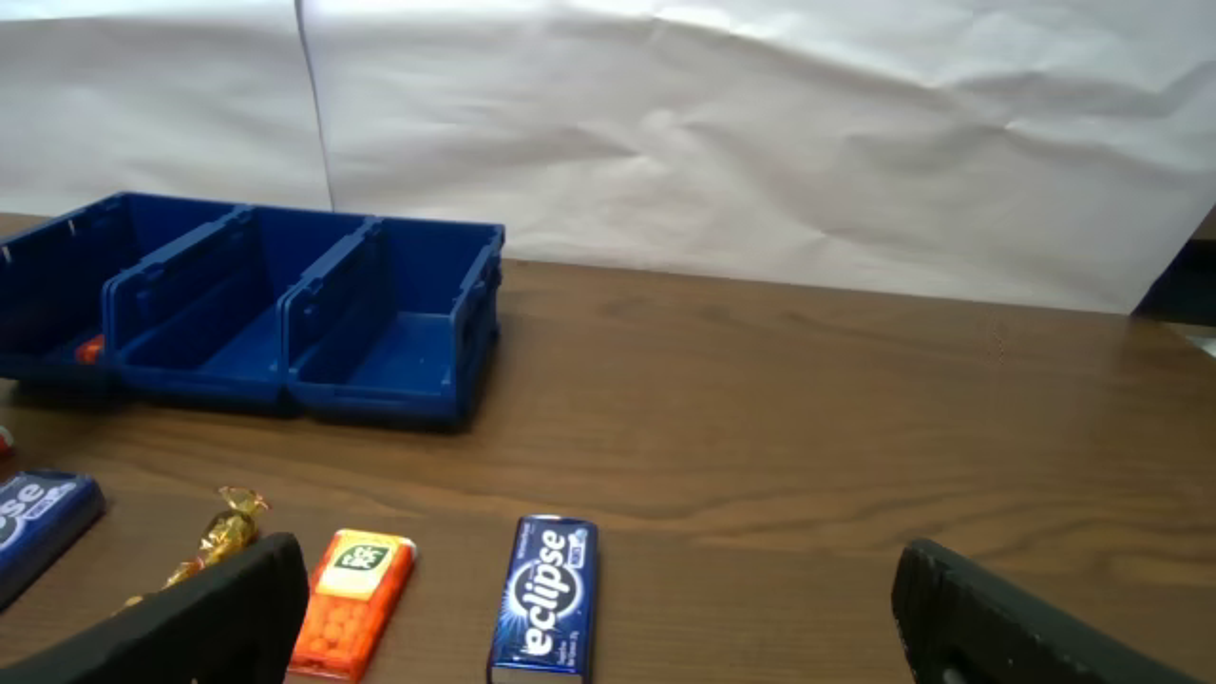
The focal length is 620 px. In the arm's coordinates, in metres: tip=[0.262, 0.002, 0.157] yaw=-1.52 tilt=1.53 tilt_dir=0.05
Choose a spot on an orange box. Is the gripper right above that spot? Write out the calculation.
Orange box: at (369, 559)
Where the gripper would land: below the picture
Error right in the picture ~ -0.097 m
Error up in the picture ~ 0.119 m
Picture right, in the arm's axes = (cos(yaw), sin(yaw)) = (cos(-1.52), sin(-1.52)) = (0.051, -0.999)
Picture up, in the arm's axes = (-sin(yaw), cos(yaw)) = (0.999, 0.051)
Move = error right * picture right + error up * picture up = -0.097 * (0.051, -0.999) + 0.119 * (0.999, 0.051) = (0.114, 0.103) m
Target = tip + move = (0.262, 0.002) + (0.114, 0.103) = (0.376, 0.105) m
Length of the move = sqrt(0.114**2 + 0.103**2) = 0.154 m
Lined up (within 0.02 m)? 0.154 >= 0.02, so no
